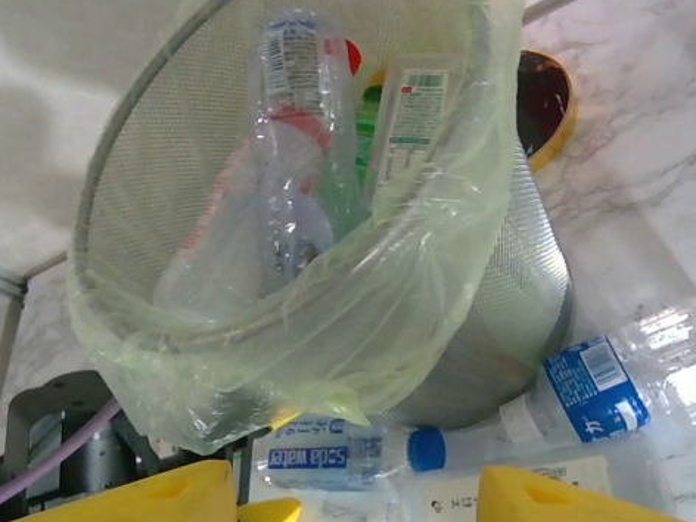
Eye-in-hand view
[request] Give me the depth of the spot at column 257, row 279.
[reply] About 31.9 cm
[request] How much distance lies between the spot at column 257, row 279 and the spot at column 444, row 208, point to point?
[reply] About 13.6 cm
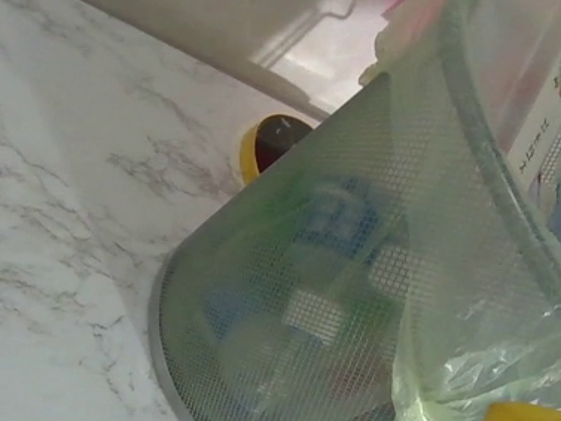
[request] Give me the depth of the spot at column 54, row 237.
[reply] About 40.4 cm
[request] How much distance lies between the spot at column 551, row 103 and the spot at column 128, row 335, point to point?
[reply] About 29.9 cm
